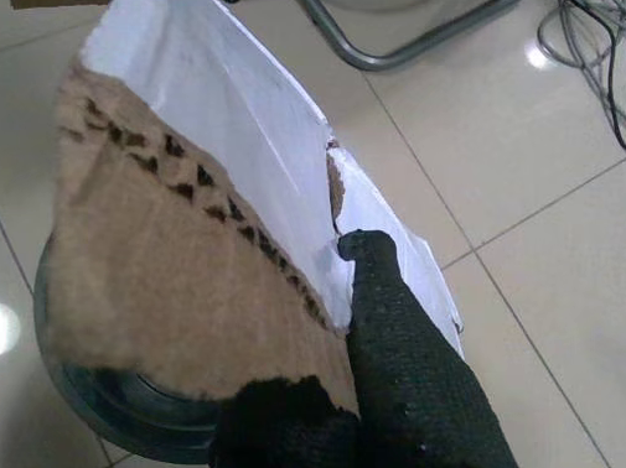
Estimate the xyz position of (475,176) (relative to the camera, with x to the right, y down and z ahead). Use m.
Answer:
(0.245, -0.087, 0.773)

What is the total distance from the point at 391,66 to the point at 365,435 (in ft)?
2.516

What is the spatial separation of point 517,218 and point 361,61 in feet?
1.090

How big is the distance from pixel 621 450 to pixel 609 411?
0.164 ft

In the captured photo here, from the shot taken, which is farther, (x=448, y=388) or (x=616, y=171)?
(x=616, y=171)

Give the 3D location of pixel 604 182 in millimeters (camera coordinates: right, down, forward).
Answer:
(467, -83, 828)

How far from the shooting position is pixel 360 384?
6.6 centimetres

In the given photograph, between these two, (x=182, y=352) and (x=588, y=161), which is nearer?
(x=182, y=352)

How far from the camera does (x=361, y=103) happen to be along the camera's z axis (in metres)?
0.754

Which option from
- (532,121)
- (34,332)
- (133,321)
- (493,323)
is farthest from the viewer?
(532,121)

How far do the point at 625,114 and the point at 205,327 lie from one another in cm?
99.1

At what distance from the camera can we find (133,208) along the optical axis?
0.067m

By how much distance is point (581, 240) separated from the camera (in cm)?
79.0

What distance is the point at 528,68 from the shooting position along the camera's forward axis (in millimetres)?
846

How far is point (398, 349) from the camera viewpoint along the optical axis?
0.065m

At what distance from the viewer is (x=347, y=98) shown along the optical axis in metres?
0.750

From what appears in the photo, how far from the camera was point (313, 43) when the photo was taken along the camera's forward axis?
2.483 ft

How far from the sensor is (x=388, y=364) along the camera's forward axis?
64 mm

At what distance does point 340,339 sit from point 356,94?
725mm

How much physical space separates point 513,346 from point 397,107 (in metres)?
0.382

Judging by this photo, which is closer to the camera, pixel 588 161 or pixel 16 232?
pixel 16 232

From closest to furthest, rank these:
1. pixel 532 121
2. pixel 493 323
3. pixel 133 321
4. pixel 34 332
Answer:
1. pixel 133 321
2. pixel 34 332
3. pixel 493 323
4. pixel 532 121

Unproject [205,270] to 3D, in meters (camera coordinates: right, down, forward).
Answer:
(-0.015, 0.005, 0.071)
